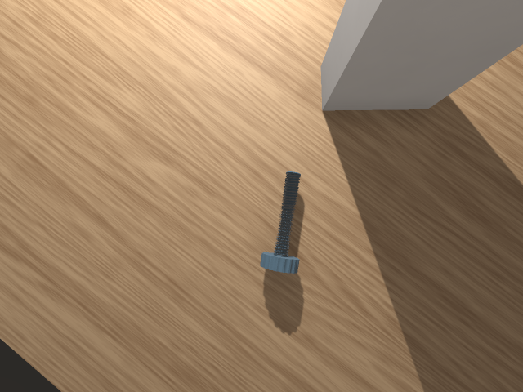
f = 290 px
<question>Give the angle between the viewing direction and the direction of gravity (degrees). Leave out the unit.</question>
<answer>5</answer>
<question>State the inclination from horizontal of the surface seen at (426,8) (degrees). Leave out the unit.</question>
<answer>90</answer>
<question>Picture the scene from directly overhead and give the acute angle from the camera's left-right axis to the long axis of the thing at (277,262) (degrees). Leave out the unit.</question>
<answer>81</answer>
